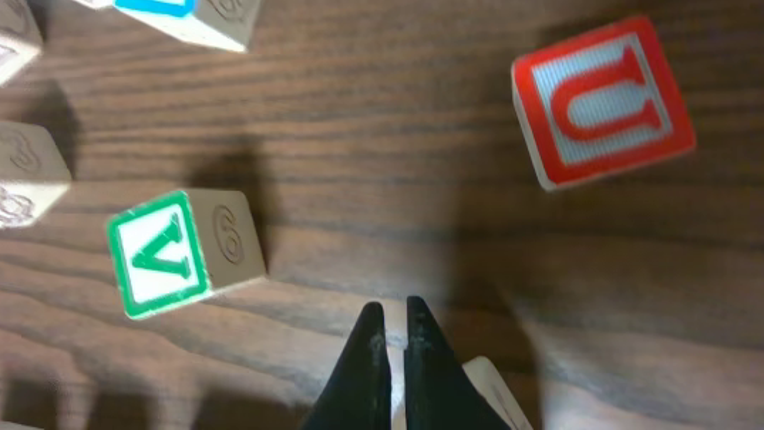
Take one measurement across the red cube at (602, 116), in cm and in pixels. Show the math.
True span ~ 3.0 cm
Edges: (576, 37), (621, 170)
Span in the image = sqrt((621 - 576)**2 + (170 - 37)**2) = 140 px
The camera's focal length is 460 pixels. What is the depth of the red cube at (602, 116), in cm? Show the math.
Distance = focal length * true span / span in the image = 460 * 3.0 / 140 = 9.9 cm
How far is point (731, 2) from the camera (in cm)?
11.9
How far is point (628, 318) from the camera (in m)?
0.121
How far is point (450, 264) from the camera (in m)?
0.135
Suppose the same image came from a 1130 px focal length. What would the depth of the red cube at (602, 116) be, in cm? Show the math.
Distance = focal length * true span / span in the image = 1130 * 3.0 / 140 = 24.2 cm
